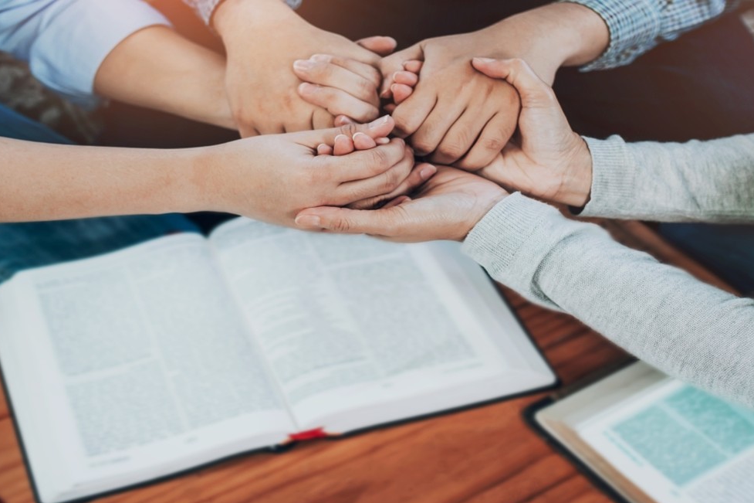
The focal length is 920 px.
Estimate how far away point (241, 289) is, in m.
0.533
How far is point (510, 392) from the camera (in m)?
0.508
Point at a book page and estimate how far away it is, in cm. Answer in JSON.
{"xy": [353, 317], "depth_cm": 52.6}
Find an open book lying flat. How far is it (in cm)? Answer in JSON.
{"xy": [241, 349], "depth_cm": 51.0}
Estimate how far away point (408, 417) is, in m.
0.498
